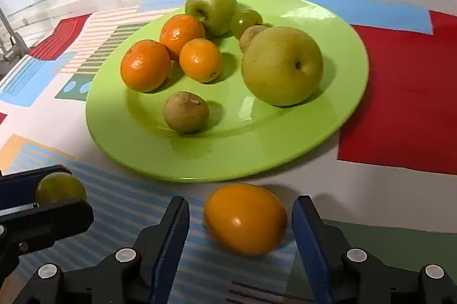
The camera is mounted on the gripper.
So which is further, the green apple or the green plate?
the green apple

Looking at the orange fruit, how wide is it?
4 cm

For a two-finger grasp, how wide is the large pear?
5 cm

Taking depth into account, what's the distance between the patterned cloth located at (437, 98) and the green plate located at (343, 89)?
8 cm

